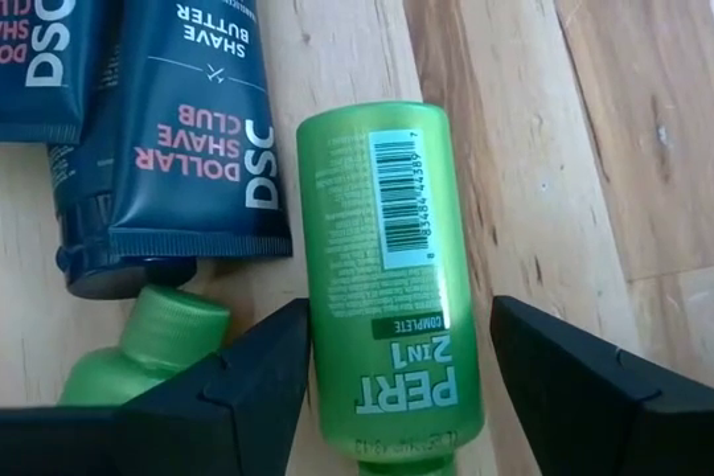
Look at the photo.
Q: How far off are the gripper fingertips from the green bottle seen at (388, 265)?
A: 0.023 metres
